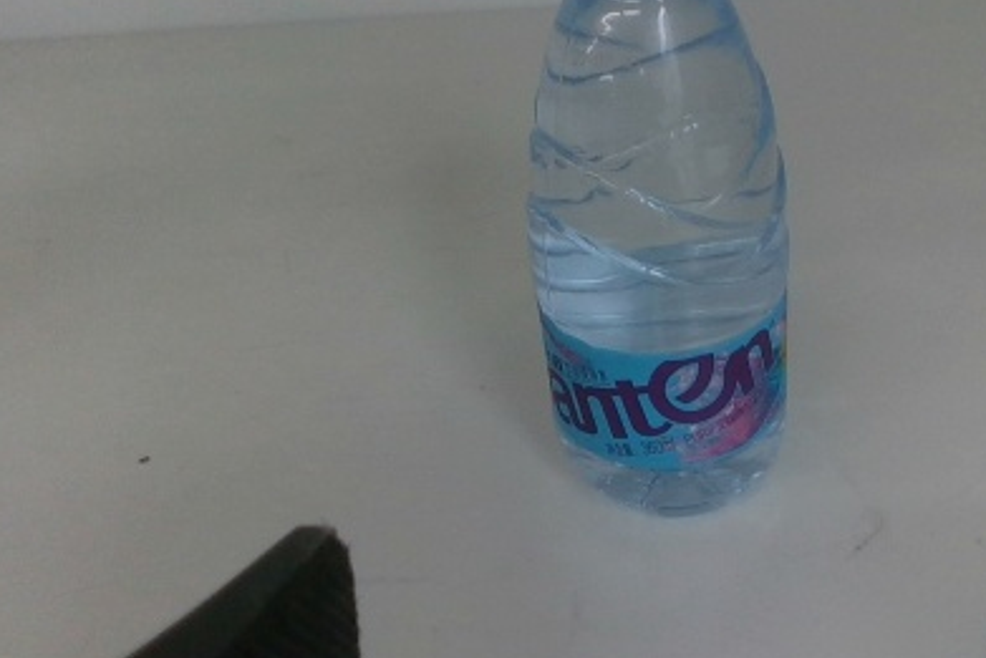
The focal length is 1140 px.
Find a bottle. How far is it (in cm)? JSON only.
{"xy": [659, 175], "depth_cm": 25.5}
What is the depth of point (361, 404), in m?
0.369
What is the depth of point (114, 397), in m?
0.379
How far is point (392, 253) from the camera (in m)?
0.440
